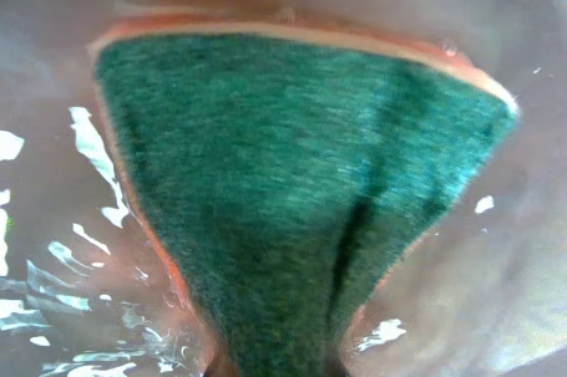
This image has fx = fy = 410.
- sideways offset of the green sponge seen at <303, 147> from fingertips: 0.6 centimetres to the right
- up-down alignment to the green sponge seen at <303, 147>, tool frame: 4.6 centimetres up
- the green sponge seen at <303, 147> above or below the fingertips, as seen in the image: above
